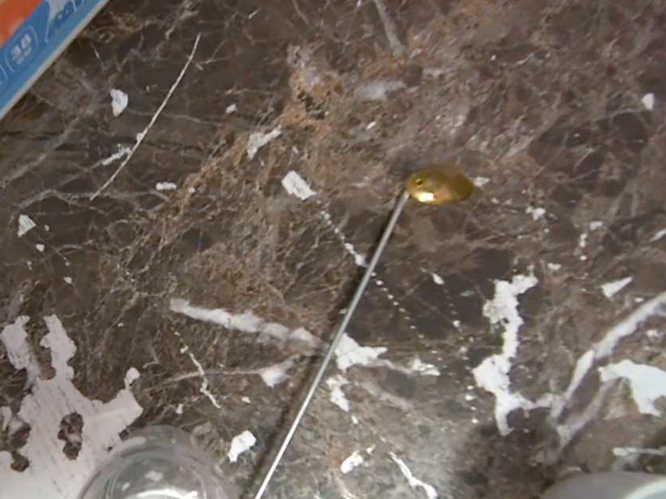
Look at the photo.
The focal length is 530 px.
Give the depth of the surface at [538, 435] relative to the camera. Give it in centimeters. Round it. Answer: 21 cm, roughly.
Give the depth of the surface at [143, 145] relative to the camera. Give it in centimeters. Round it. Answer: 18 cm, roughly.
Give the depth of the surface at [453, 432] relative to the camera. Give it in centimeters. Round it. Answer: 20 cm, roughly.
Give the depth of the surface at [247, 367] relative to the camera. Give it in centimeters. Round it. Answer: 18 cm, roughly.
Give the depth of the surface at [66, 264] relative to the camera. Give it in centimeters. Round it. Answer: 17 cm, roughly.
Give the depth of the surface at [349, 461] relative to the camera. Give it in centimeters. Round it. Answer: 19 cm, roughly.
